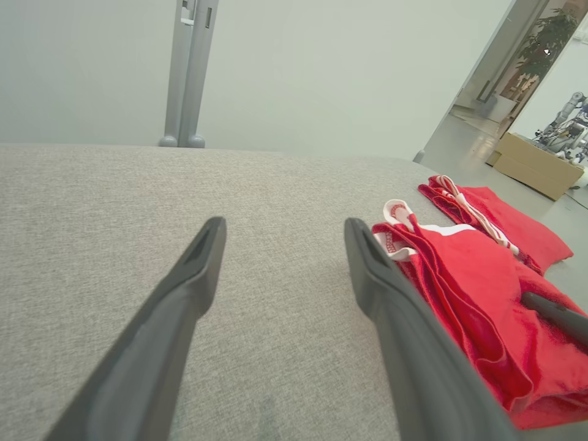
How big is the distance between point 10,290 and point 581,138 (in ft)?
11.64

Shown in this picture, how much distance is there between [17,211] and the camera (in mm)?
196

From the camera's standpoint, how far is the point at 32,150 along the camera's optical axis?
269 mm

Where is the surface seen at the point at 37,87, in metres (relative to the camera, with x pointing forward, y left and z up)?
(0.458, 0.436, 0.227)

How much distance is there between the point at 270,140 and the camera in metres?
0.81

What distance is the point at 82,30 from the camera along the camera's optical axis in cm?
44.6

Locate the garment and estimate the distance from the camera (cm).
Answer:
(469, 294), 22.5 cm

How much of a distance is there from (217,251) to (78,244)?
0.16 metres

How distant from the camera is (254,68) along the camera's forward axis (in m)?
0.66

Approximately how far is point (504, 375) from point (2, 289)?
301 mm

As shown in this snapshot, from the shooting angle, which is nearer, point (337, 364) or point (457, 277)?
point (337, 364)

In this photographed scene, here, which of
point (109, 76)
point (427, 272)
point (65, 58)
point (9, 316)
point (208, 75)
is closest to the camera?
point (9, 316)

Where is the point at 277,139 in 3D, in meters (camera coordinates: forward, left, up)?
(0.817, 0.044, 0.226)

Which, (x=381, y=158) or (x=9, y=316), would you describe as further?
(x=381, y=158)

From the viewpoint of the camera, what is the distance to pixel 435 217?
1.382 ft

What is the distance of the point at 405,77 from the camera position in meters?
0.92

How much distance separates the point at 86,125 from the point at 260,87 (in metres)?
0.38

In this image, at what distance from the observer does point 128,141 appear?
60.0 cm
